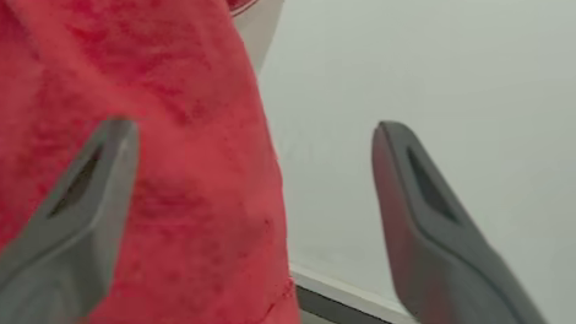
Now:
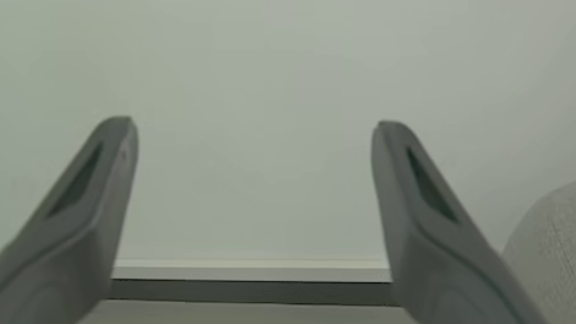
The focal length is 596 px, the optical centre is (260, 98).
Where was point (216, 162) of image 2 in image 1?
[502, 216]
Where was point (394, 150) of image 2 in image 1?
on the gripper
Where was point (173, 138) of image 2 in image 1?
[459, 176]
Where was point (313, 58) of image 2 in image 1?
out of view
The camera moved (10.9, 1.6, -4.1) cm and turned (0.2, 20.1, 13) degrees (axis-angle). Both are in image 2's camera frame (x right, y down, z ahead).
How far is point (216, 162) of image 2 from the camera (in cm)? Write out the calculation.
Match in image 1: (502, 216)
Lens distortion: small
With the camera's turn undone = (502, 216) rotated by (-0.2, -20.1, -13) degrees = (301, 178)
Disparity in x = 301 - 216 = 85 px
Pixels from centre = 301 - 260 = 41 px
Depth = (focal length · move right - pixels from centre · move ahead) / disparity = (596 · 10.9 - 41 · (-4.1)) / 85 = (6496.4 - (-168.1)) / 85 = 6664.5 / 85 = 78.4 cm
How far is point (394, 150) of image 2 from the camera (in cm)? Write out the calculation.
Match in image 1: it moves with the camera, so can't triangulate
Depth ≈ 9.7 cm
